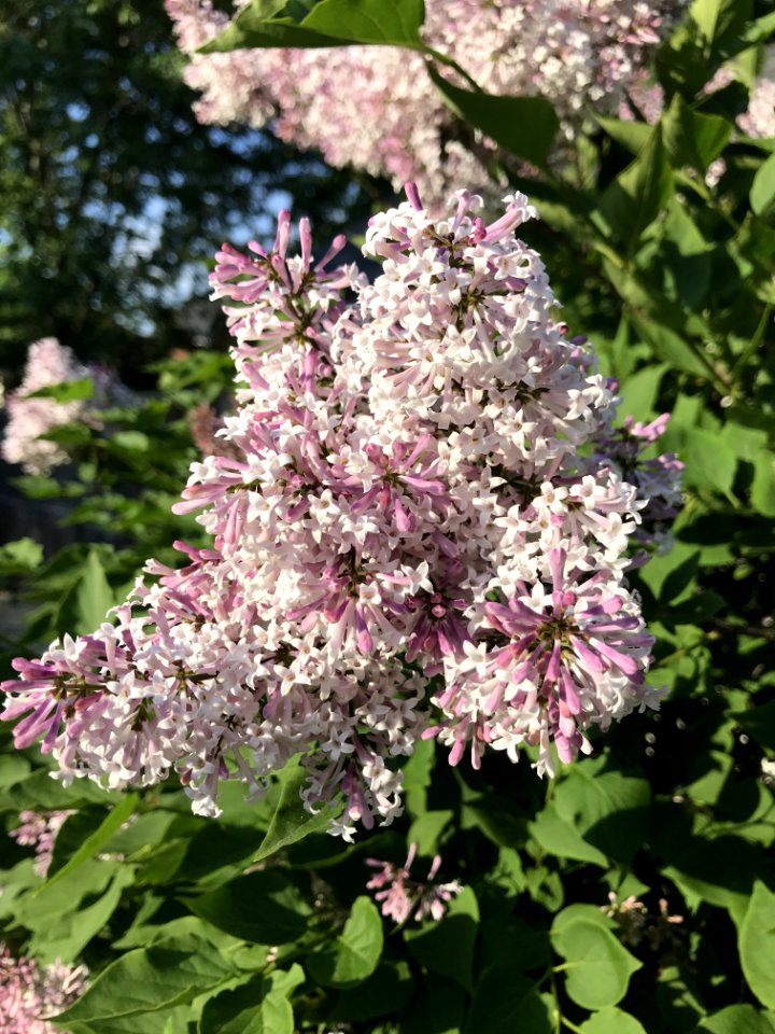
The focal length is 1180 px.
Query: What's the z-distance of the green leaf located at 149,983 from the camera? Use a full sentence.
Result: The photo places the green leaf located at 149,983 at a depth of 322 millimetres.
